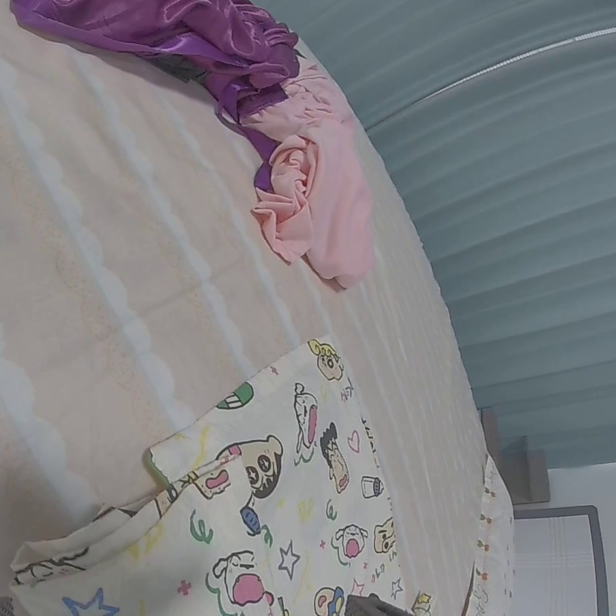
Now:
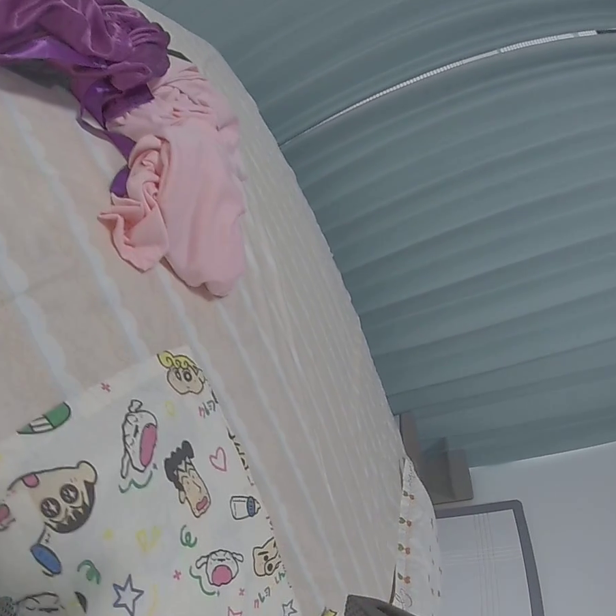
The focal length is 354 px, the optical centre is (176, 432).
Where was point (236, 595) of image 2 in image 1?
[361, 568]
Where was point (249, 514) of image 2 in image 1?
[374, 494]
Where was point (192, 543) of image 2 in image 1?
[333, 516]
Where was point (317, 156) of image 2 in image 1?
[405, 141]
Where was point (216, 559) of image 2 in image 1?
[349, 533]
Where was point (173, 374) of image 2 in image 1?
[321, 360]
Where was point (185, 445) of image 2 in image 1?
[332, 426]
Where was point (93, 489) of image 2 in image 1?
[280, 460]
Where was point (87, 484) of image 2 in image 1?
[276, 455]
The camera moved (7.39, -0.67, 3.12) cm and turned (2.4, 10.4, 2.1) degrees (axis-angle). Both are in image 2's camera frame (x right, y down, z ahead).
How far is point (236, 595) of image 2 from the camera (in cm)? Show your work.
Match in image 1: (361, 568)
Lens distortion: too large to triangulate
Depth by eye ≈ 30.2 cm
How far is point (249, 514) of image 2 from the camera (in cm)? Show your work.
Match in image 1: (374, 494)
Lens distortion: too large to triangulate
Depth by eye ≈ 33.0 cm
